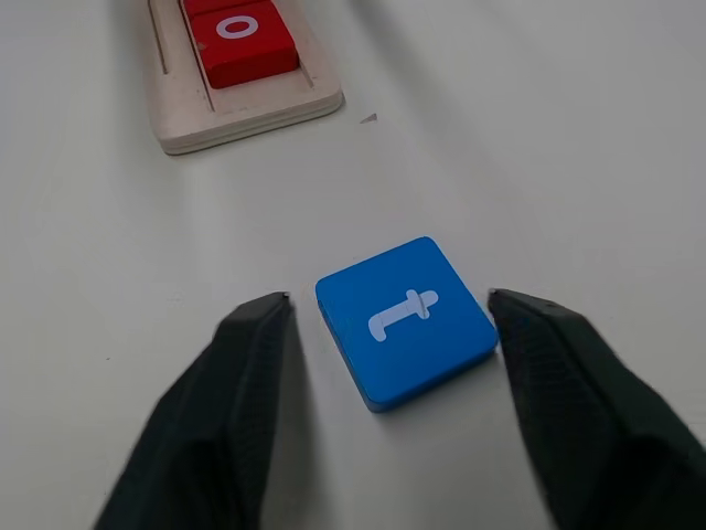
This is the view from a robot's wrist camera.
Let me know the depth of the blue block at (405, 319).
It's about 3.9 inches away.

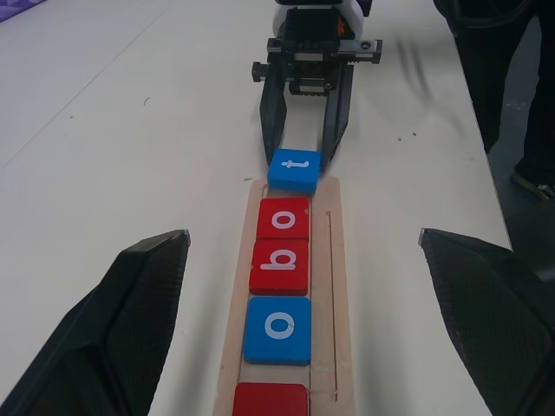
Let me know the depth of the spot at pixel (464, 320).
It's about 3.2 inches away.

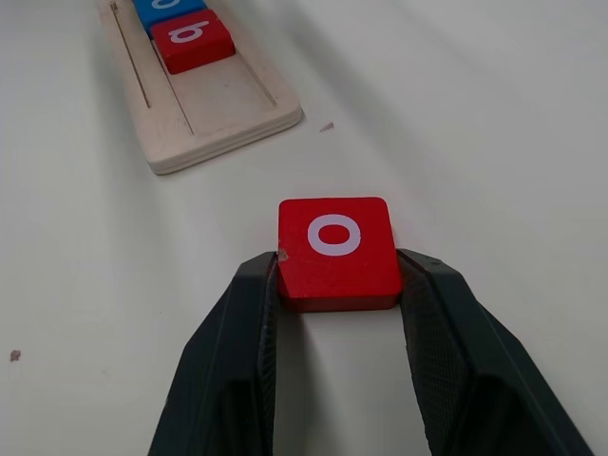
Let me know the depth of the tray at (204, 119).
It's about 5.7 inches away.

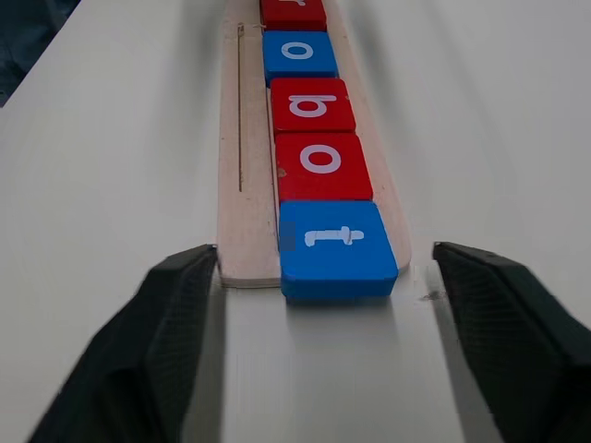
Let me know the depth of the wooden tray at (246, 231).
It's about 4.5 inches away.

